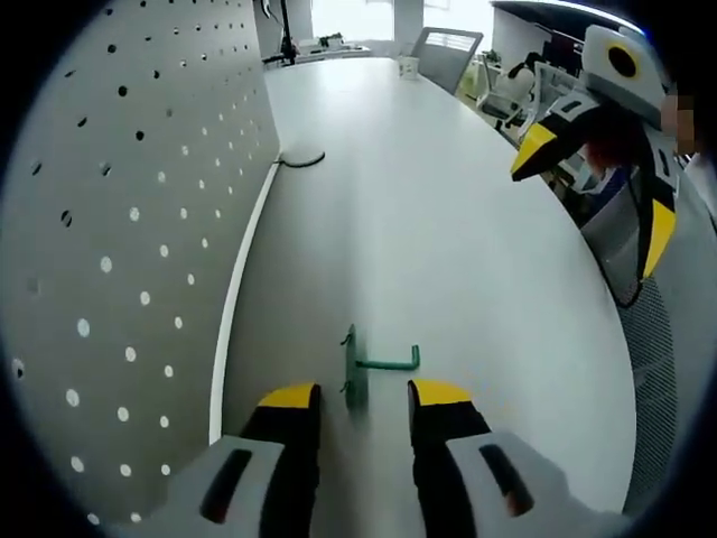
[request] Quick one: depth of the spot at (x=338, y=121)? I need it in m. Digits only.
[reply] 0.324
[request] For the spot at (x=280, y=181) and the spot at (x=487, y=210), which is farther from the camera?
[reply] spot at (x=280, y=181)
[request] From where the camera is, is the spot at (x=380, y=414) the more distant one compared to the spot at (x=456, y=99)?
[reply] No
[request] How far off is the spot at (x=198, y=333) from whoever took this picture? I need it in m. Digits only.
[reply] 0.110
